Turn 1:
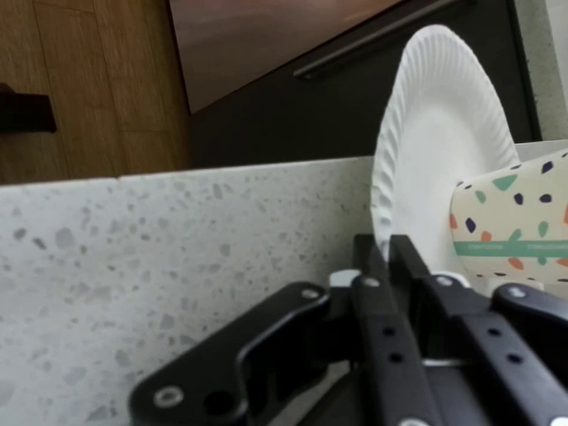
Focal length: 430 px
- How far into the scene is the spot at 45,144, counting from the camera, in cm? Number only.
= 89.2
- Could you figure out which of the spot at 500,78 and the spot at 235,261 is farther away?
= spot at 500,78
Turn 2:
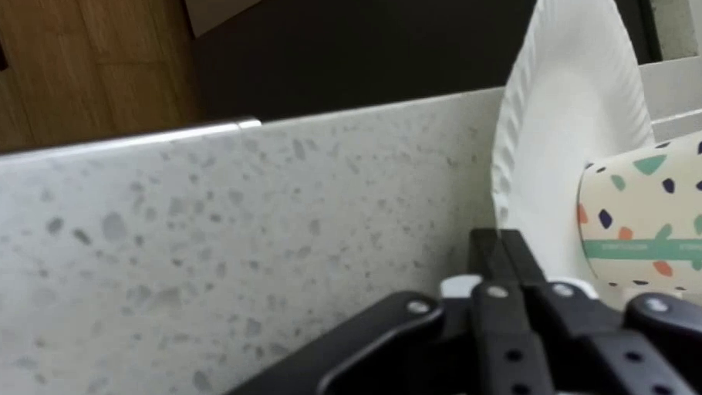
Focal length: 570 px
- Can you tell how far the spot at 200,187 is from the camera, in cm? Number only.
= 10.9
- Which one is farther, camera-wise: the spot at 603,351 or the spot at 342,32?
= spot at 342,32
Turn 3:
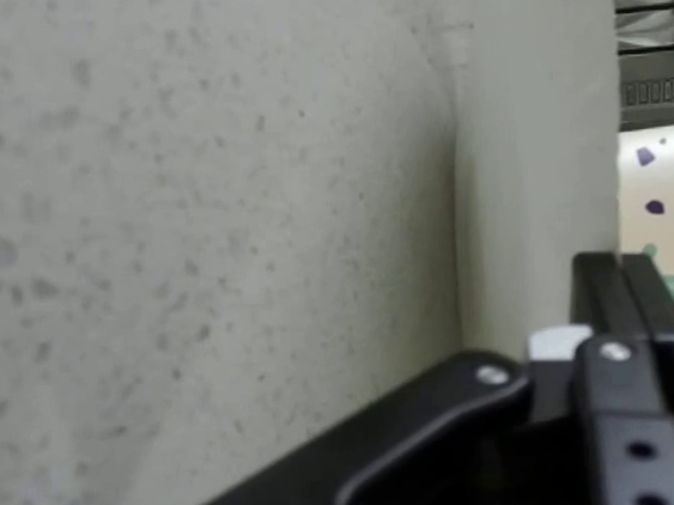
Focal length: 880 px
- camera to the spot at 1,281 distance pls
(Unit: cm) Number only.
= 10.0
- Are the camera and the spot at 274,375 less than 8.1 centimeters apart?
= No.
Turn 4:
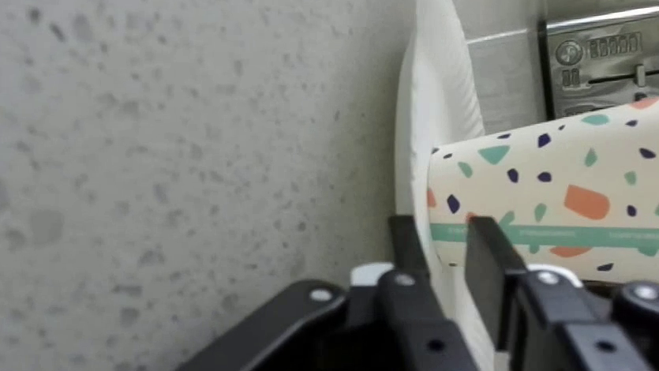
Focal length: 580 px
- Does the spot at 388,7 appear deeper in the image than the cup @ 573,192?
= Yes.
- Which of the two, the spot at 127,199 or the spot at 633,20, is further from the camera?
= spot at 633,20
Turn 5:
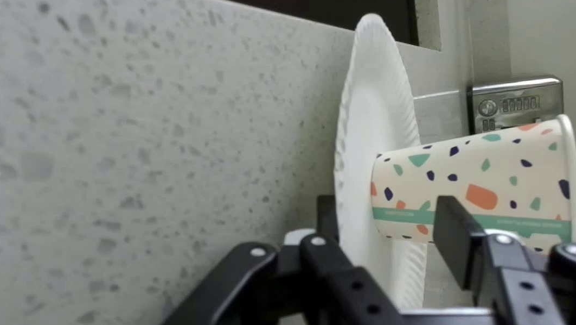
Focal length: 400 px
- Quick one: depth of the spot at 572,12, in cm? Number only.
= 100.8
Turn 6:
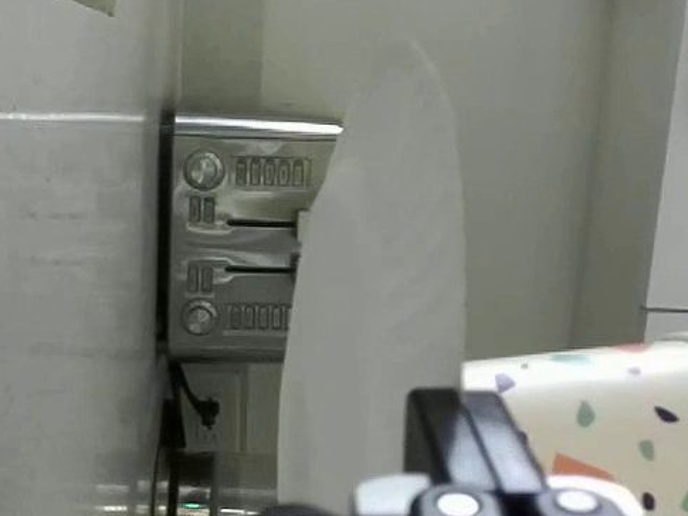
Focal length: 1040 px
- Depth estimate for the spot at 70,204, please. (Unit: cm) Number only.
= 48.8
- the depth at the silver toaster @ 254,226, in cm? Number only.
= 101.6
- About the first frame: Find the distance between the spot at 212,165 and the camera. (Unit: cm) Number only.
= 103.1
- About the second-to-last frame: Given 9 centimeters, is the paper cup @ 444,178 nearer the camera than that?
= No.
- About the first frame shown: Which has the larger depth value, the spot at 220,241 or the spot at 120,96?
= spot at 120,96
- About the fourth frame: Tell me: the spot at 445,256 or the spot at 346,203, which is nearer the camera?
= spot at 346,203
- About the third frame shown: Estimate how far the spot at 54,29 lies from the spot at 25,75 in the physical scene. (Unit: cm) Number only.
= 0.9
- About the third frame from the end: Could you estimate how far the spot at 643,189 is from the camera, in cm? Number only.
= 18.1
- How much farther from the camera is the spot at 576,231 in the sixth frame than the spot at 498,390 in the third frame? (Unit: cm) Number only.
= 124.6
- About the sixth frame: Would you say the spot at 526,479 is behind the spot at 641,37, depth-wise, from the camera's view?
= No.
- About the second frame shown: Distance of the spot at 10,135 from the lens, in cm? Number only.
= 86.2
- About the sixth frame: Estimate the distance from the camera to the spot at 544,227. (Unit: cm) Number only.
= 135.4
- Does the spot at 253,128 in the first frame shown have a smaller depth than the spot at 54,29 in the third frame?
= No.
